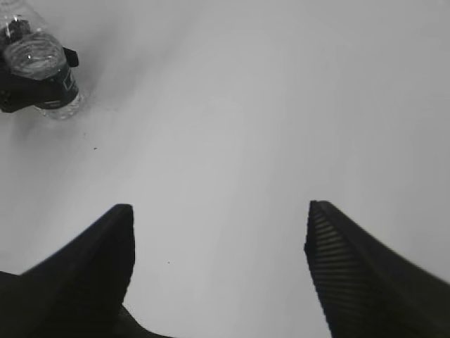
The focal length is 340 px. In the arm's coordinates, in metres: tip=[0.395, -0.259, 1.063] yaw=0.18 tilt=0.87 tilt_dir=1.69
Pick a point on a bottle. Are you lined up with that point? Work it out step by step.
Bottle: pixel (44, 67)
Where the gripper would land if it went straight down: (202, 290)
Offset right in the image ~ -0.180 m
Offset up in the image ~ 0.230 m
Image right, in the arm's axes = (cos(yaw), sin(yaw)) = (cos(0.18), sin(0.18)) = (0.984, 0.179)
Image up, in the arm's axes = (-sin(yaw), cos(yaw)) = (-0.179, 0.984)
Move = offset right * image right + offset up * image up = -0.180 * (0.984, 0.179) + 0.230 * (-0.179, 0.984) = (-0.218, 0.194) m
Goal = tip + move = (0.395, -0.259) + (-0.218, 0.194) = (0.177, -0.065) m
Distance to move = sqrt((-0.218)**2 + 0.194**2) = 0.292 m
Lined up (within 0.02 m)? 0.292 >= 0.02, so no
